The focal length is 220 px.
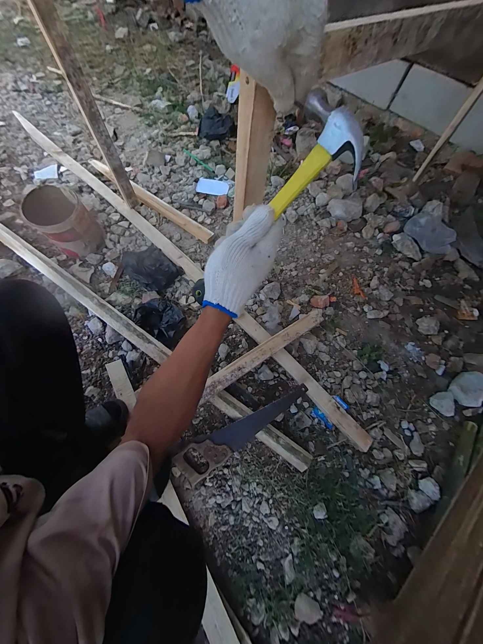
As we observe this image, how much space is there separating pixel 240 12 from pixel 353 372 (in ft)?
2.763

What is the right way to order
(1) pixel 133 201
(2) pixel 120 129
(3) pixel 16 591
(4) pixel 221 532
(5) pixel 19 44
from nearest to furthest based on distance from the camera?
(3) pixel 16 591 → (4) pixel 221 532 → (1) pixel 133 201 → (2) pixel 120 129 → (5) pixel 19 44

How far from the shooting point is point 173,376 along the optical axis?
0.297 m

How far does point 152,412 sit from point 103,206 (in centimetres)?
104.8

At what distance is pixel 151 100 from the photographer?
1287 millimetres

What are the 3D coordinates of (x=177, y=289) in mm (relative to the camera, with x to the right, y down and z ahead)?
(-245, -125, 843)

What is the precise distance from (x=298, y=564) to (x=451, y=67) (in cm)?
210.2

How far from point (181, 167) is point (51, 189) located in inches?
23.14

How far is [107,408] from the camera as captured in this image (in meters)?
0.607

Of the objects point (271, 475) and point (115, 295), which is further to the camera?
point (115, 295)

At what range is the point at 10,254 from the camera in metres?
0.820

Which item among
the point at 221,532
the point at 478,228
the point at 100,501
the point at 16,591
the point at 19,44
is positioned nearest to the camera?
the point at 16,591

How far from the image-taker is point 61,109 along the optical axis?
1257mm

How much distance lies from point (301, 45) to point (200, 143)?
123.2 centimetres

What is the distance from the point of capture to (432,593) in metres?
0.447

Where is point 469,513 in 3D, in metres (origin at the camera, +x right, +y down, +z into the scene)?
(0.557, 0.467, 0.537)

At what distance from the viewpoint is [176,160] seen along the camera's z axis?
1.107 metres

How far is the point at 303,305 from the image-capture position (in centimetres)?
87.0

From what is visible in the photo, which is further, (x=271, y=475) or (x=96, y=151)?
(x=96, y=151)

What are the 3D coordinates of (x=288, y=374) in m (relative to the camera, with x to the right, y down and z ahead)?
(0.163, 0.181, 0.755)

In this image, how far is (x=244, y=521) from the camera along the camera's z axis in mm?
570

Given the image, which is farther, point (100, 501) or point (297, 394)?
point (297, 394)

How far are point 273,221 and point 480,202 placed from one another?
152.1 cm
